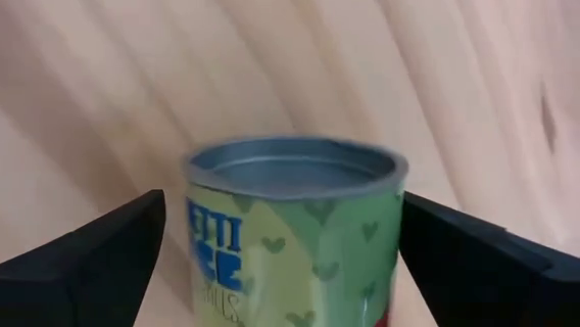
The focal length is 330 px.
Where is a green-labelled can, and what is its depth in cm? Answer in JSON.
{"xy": [295, 227], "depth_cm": 7.1}
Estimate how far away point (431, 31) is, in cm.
13.3
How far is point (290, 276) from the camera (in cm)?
7.3
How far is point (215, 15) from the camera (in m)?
0.12
